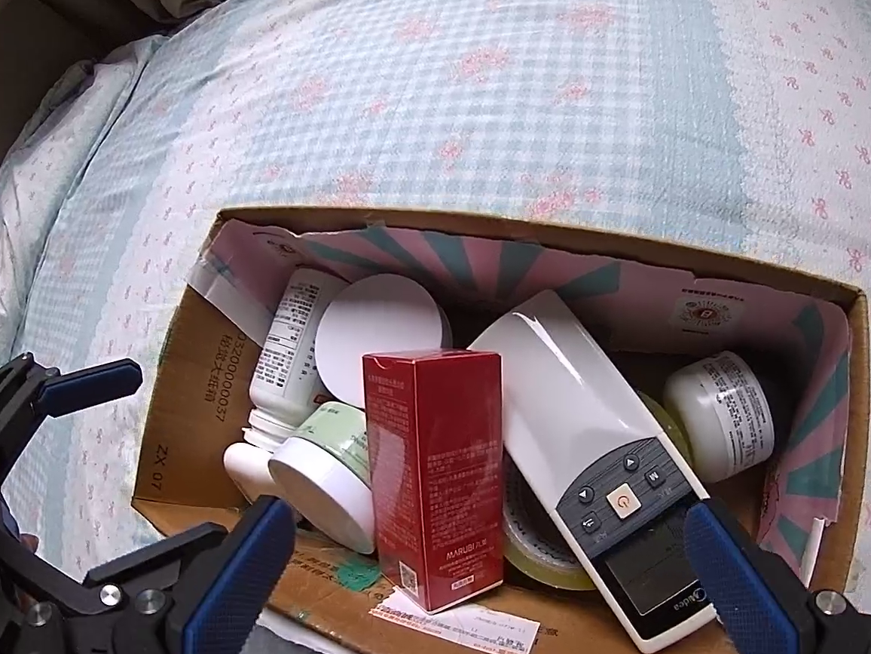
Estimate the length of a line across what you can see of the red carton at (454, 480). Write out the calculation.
Physical size ≈ 5.6 cm
Edges: (369, 484), (502, 479)
Size in pixels = √((502 - 369)² + (484 - 479)²) = 133 px
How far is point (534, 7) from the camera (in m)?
0.320
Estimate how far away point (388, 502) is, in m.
0.182
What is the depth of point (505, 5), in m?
0.329
